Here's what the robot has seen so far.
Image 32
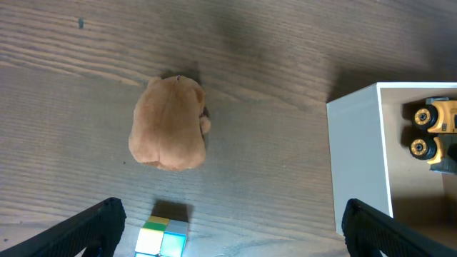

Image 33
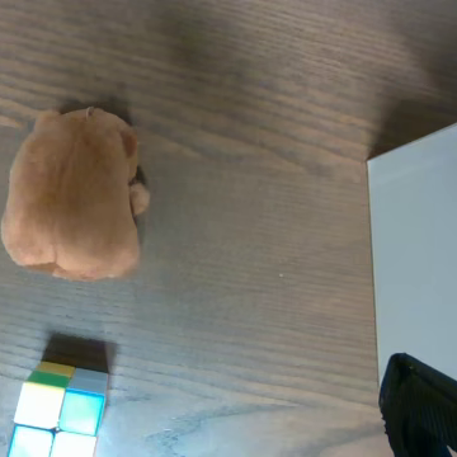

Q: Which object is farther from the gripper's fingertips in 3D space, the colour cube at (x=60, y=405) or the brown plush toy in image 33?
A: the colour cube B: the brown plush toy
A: A
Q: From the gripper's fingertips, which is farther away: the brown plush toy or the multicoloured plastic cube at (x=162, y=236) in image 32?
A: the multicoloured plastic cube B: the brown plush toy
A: A
